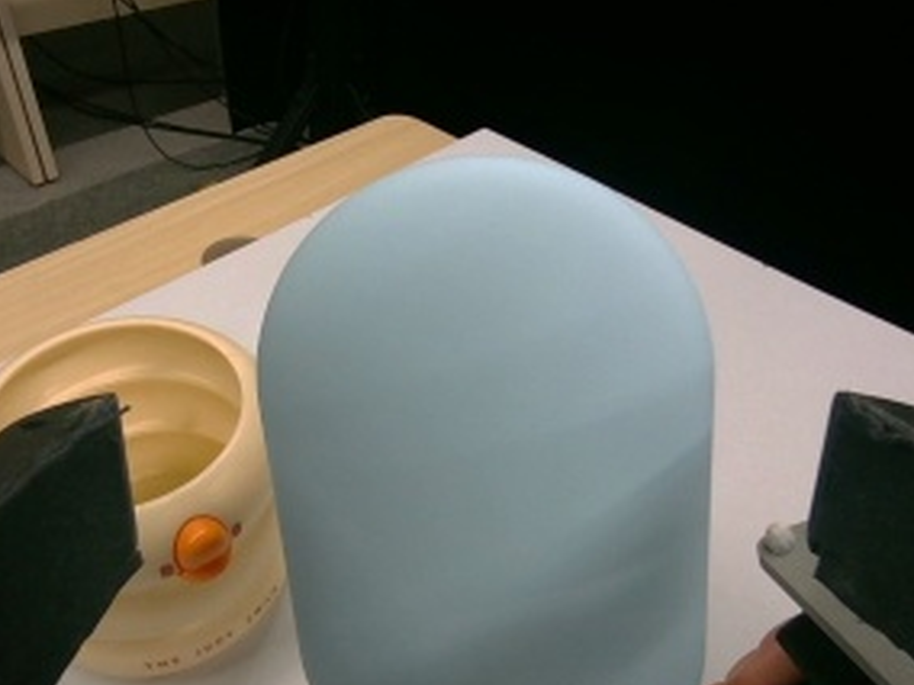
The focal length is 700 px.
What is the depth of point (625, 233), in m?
0.104
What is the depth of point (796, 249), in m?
0.951
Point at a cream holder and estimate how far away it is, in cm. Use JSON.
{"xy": [201, 596], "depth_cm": 22.7}
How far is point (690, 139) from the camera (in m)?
0.999
